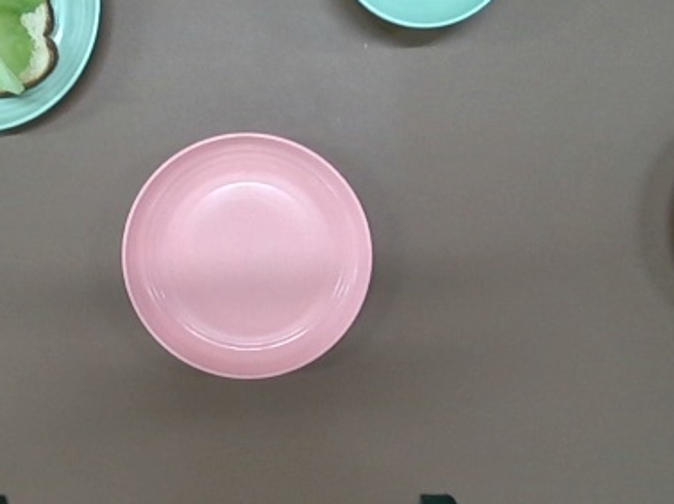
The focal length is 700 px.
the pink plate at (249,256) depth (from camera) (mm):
568
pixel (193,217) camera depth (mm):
559
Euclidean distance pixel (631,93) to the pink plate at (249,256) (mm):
332
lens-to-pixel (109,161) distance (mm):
549
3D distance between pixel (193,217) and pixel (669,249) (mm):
392
